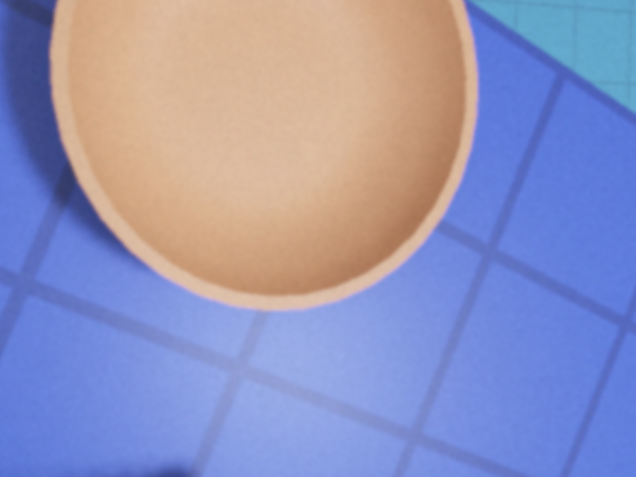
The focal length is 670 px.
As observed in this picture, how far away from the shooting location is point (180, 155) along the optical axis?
149 mm

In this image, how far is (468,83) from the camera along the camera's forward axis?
6.33 inches

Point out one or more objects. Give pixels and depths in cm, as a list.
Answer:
- bowl (265, 74): 15.8 cm

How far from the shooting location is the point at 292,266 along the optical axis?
153mm

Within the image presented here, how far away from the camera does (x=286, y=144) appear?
0.16 meters

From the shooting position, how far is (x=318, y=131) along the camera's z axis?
0.16 m

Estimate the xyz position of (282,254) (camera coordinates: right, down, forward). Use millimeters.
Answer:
(-9, 4, 154)

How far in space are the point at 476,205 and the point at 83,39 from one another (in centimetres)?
11.1

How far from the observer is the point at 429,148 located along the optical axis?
164 millimetres

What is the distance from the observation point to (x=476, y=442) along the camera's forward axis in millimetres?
191

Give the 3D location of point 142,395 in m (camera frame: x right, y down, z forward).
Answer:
(-0.041, 0.037, 0.150)

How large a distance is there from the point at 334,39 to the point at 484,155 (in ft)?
0.18

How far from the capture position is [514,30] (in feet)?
0.63
